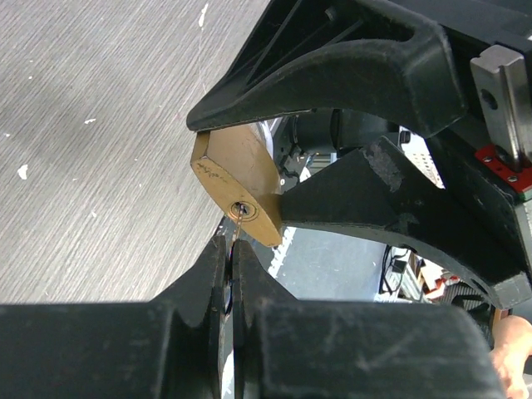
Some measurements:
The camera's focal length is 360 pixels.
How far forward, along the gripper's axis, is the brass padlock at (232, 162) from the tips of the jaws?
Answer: 35 mm
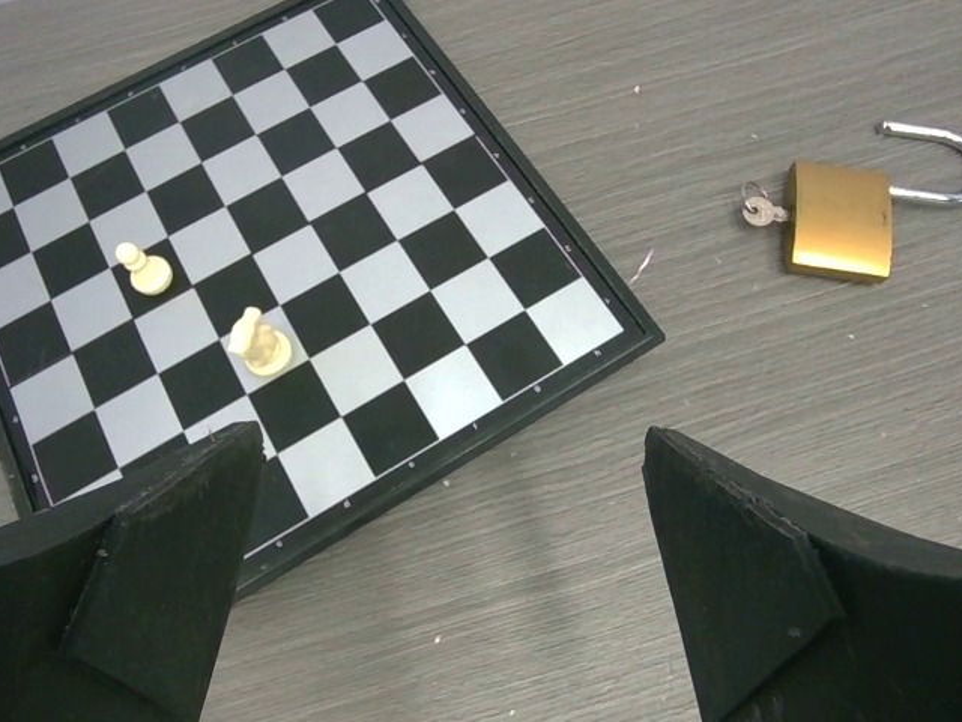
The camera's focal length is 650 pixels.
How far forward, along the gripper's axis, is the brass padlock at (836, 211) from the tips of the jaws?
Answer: 202 mm
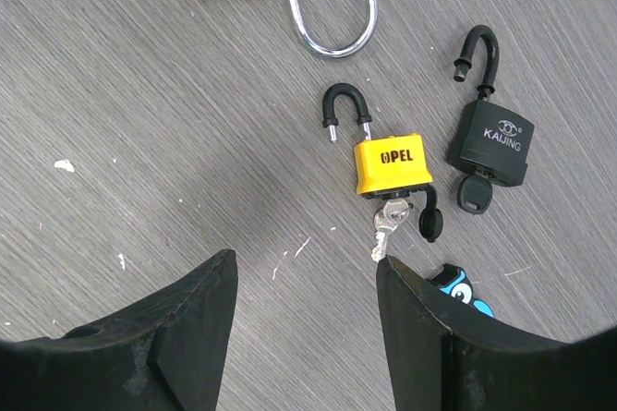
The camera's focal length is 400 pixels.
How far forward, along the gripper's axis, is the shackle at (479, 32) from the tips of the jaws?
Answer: 197 mm
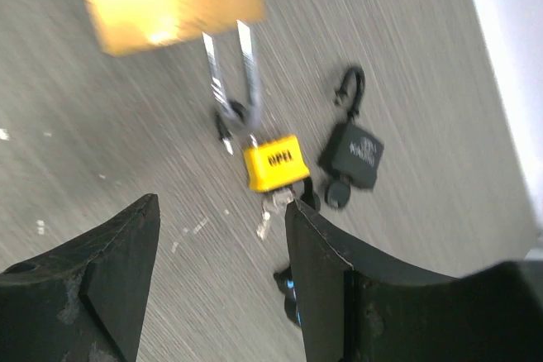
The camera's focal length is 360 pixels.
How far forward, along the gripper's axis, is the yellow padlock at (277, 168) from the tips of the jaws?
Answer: 98 mm
